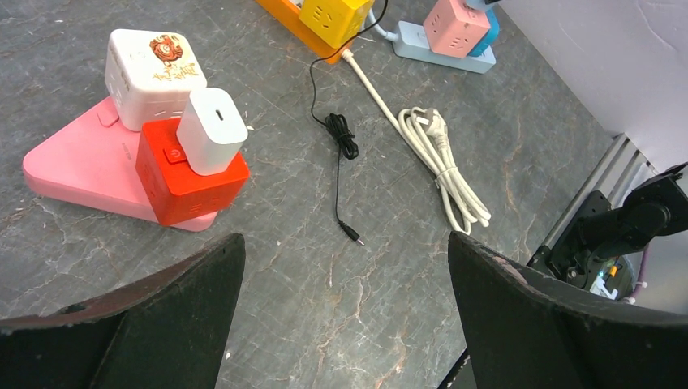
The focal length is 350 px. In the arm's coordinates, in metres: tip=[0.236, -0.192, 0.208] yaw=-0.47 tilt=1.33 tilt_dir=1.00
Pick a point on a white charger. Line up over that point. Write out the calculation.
White charger: at (211, 131)
Going straight down, the gripper lands at: (269, 301)
Error right in the picture ~ -0.064 m
Error up in the picture ~ 0.080 m
Picture right, in the arm's axes = (cos(yaw), sin(yaw)) = (cos(-0.47), sin(-0.47)) = (0.892, -0.453)
Picture up, in the arm's axes = (-sin(yaw), cos(yaw)) = (0.453, 0.892)
Move = error right * picture right + error up * picture up = -0.064 * (0.892, -0.453) + 0.080 * (0.453, 0.892) = (-0.021, 0.100) m
New position = tip + move = (0.236, -0.192) + (-0.021, 0.100) = (0.215, -0.092) m
Length of the move = sqrt((-0.021)**2 + 0.100**2) = 0.102 m
Already lined up (within 0.02 m)? 0.102 >= 0.02, so no
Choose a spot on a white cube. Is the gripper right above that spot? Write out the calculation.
White cube: at (153, 73)
Going straight down, the gripper lands at: (269, 301)
Error right in the picture ~ -0.113 m
Error up in the picture ~ 0.145 m
Picture right, in the arm's axes = (cos(yaw), sin(yaw)) = (cos(-0.47), sin(-0.47)) = (0.892, -0.453)
Picture up, in the arm's axes = (-sin(yaw), cos(yaw)) = (0.453, 0.892)
Move = error right * picture right + error up * picture up = -0.113 * (0.892, -0.453) + 0.145 * (0.453, 0.892) = (-0.035, 0.181) m
New position = tip + move = (0.236, -0.192) + (-0.035, 0.181) = (0.201, -0.011) m
Length of the move = sqrt((-0.035)**2 + 0.181**2) = 0.184 m
Lined up (within 0.02 m)? 0.184 >= 0.02, so no
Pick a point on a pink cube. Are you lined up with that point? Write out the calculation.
Pink cube: at (457, 24)
Going straight down, the gripper lands at: (269, 301)
Error right in the picture ~ 0.197 m
Error up in the picture ~ 0.341 m
Picture right, in the arm's axes = (cos(yaw), sin(yaw)) = (cos(-0.47), sin(-0.47)) = (0.892, -0.453)
Picture up, in the arm's axes = (-sin(yaw), cos(yaw)) = (0.453, 0.892)
Move = error right * picture right + error up * picture up = 0.197 * (0.892, -0.453) + 0.341 * (0.453, 0.892) = (0.330, 0.215) m
New position = tip + move = (0.236, -0.192) + (0.330, 0.215) = (0.566, 0.023) m
Length of the move = sqrt(0.330**2 + 0.215**2) = 0.394 m
Lined up (within 0.02 m)? 0.394 >= 0.02, so no
